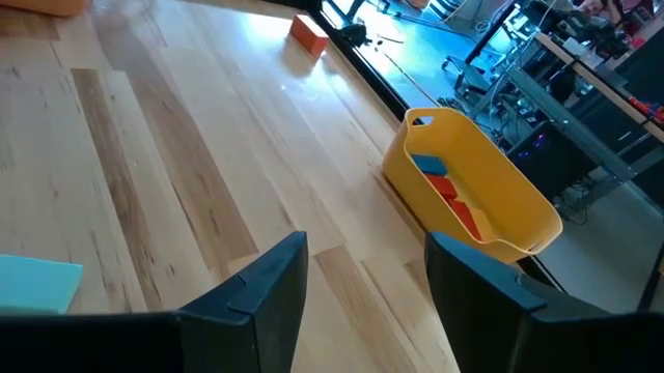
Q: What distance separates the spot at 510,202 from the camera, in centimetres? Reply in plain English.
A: The range from the camera to the spot at 510,202 is 43.3 centimetres.
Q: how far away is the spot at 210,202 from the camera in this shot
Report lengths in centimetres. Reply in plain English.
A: Seen from the camera, the spot at 210,202 lies at a depth of 28.5 centimetres.
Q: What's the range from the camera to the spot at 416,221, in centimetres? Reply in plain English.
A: From where the picture was taken, the spot at 416,221 is about 39.9 centimetres away.
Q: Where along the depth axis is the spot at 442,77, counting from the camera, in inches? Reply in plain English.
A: The distance from the camera to the spot at 442,77 is 133.3 inches.
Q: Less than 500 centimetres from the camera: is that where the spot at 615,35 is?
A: Yes.
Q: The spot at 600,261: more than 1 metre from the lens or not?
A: Yes.
